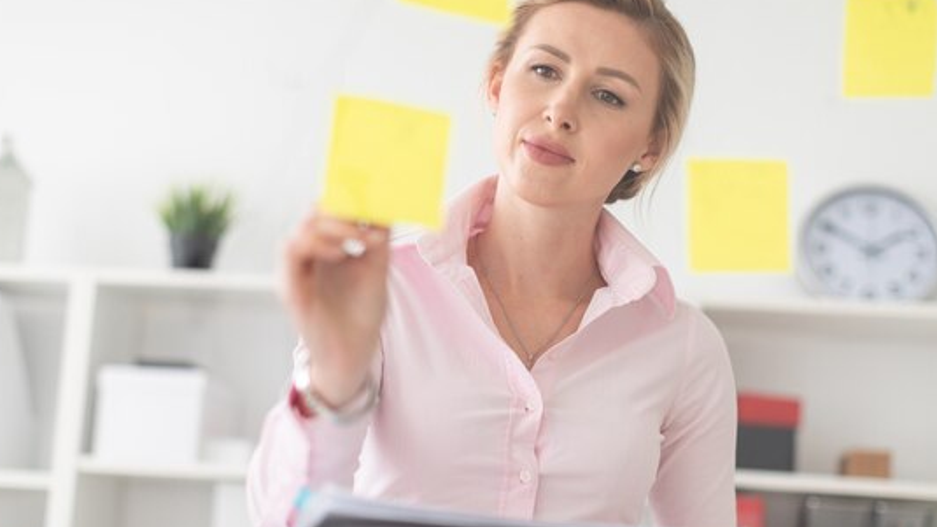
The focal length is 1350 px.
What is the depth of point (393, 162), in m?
1.066
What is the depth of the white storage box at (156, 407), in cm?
238.9
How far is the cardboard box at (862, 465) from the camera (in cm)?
234.0
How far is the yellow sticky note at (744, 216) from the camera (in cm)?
129.2
